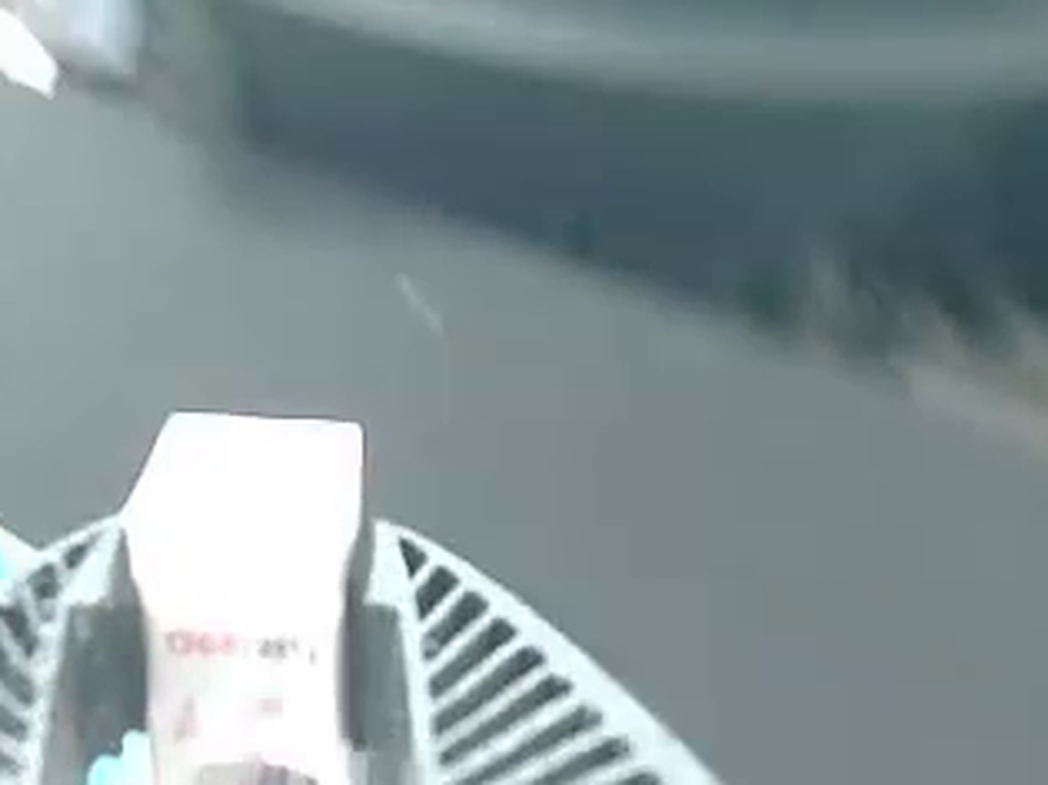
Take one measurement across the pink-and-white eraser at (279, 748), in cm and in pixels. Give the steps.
Real span ≈ 1.7 cm
Opposite edges: (152, 747), (352, 749)
Apparent span = √((352 − 152)² + (749 − 747)²) = 200 px
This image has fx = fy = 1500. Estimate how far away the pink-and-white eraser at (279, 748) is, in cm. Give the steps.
Distance from the camera = focal length × real span ÷ apparent span = 1500 × 1.7 ÷ 200 = 12.8 cm
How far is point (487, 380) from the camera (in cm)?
50.4
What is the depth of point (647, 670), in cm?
41.1
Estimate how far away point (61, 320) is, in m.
0.529
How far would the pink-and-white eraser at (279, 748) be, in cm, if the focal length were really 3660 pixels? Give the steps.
Distance from the camera = focal length × real span ÷ apparent span = 3660 × 1.7 ÷ 200 = 31.1 cm
